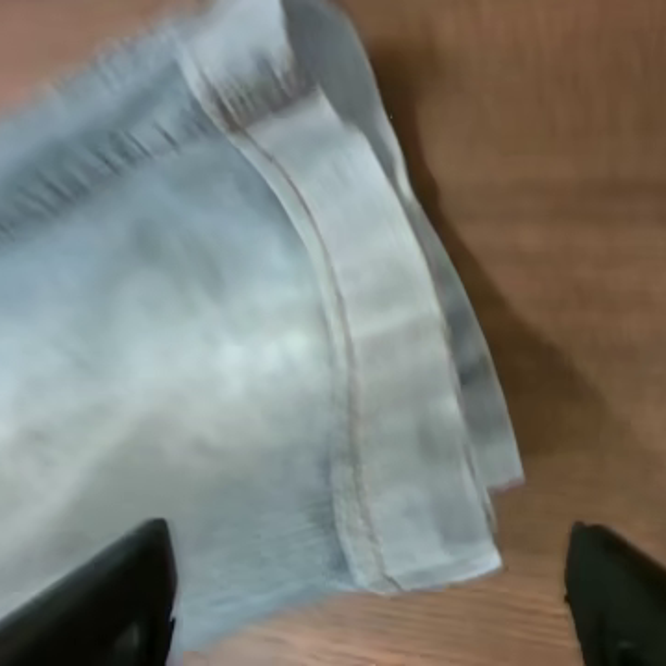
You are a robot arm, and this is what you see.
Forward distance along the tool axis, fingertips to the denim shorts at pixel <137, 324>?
Approx. 12.7 cm.
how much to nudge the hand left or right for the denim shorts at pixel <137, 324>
9.1 cm left.
